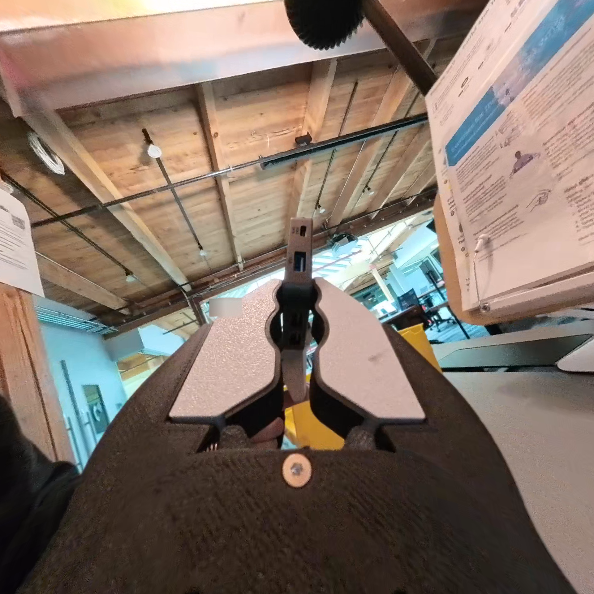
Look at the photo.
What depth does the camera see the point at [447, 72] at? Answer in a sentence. The depth of the point at [447, 72] is 433 mm.
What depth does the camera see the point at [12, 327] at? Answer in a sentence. The depth of the point at [12, 327] is 729 mm.
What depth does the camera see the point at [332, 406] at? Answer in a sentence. The depth of the point at [332, 406] is 70 mm.
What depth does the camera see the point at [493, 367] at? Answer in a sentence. The depth of the point at [493, 367] is 396 mm.
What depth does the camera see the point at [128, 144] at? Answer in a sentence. The depth of the point at [128, 144] is 2464 mm.
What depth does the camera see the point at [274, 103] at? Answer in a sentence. The depth of the point at [274, 103] is 2757 mm.
